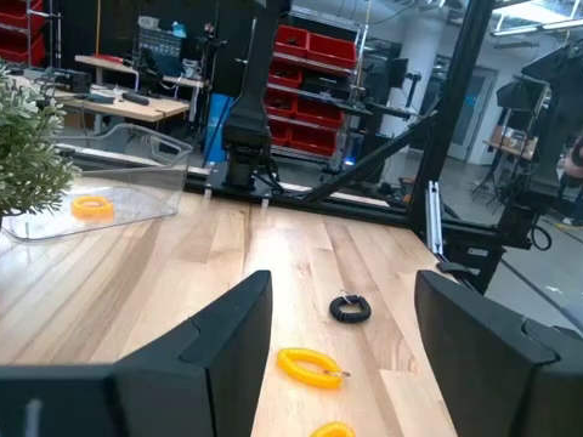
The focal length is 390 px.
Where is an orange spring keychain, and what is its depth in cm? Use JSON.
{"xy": [327, 380], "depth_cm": 34.5}
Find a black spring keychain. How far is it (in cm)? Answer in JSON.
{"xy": [346, 317], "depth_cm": 44.6}
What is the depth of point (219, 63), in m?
3.89
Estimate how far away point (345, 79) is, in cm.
359.9
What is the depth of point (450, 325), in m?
0.08
